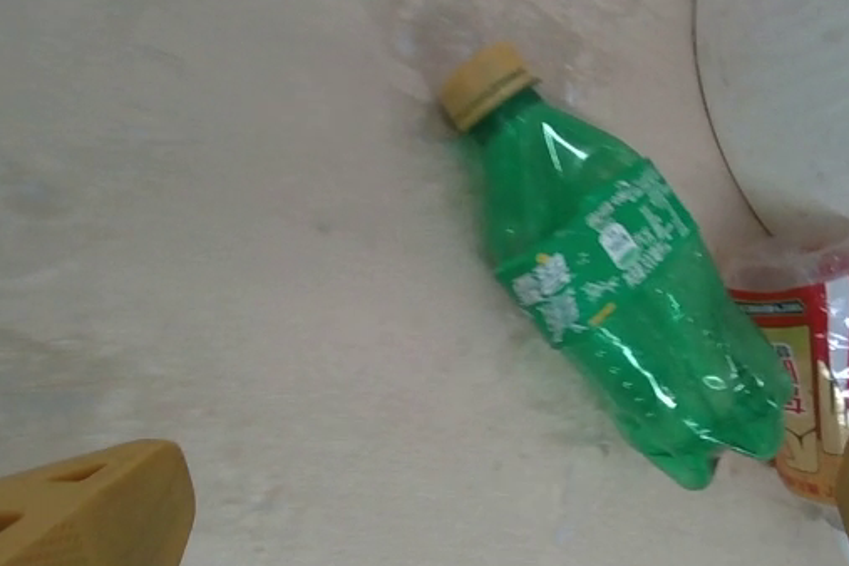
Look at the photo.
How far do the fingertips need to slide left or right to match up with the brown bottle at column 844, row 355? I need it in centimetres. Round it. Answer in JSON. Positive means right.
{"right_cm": 12}

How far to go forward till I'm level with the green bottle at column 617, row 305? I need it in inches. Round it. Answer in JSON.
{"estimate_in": 4}

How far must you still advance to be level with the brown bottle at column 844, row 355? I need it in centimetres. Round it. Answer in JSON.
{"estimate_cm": 12}

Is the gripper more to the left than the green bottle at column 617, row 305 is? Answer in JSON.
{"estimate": true}

